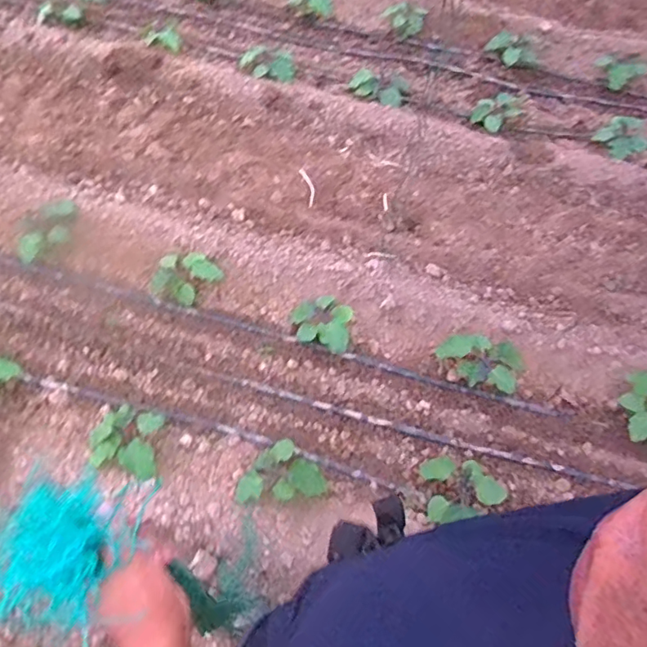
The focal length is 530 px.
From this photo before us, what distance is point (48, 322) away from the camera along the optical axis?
1.880m

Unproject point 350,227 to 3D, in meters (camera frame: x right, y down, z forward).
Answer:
(0.112, -0.393, 2.155)

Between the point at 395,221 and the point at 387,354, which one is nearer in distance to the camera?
the point at 387,354

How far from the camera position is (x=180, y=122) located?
234.1 centimetres

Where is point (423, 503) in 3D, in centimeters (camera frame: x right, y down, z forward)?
(31.4, 56.5, 165.2)

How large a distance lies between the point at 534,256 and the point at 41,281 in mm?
1913

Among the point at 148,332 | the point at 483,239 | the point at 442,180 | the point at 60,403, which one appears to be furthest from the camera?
the point at 442,180

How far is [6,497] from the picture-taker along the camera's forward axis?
156.4cm

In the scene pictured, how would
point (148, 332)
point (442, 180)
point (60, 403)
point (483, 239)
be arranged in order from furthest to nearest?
point (442, 180)
point (483, 239)
point (148, 332)
point (60, 403)

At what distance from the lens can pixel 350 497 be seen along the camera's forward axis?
1597 mm

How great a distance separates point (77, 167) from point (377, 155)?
4.208ft

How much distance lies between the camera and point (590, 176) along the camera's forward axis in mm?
2381

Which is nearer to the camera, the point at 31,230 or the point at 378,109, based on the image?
the point at 31,230

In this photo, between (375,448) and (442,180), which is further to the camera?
(442,180)

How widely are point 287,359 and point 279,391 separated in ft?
0.398

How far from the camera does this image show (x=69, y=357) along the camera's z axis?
181.8cm

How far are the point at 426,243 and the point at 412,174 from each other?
0.392 meters

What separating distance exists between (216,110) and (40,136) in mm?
769

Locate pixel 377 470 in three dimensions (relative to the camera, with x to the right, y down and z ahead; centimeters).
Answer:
(17.5, 47.4, 169.2)

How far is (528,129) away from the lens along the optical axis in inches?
100.66

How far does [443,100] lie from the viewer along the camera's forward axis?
267.7cm

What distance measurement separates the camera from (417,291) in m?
1.893

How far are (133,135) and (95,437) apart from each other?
56.38 inches
